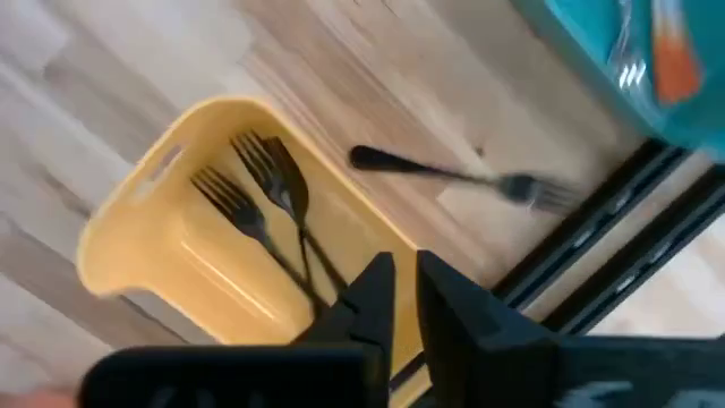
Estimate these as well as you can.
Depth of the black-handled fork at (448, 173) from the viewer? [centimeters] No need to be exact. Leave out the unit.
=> 28
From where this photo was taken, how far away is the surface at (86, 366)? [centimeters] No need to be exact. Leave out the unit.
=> 29
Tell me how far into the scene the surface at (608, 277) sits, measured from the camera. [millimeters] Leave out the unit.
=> 287
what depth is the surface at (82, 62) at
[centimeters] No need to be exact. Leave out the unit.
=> 24
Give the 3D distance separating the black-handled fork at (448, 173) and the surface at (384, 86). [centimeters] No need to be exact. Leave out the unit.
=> 8
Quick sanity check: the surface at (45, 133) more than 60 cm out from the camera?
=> no
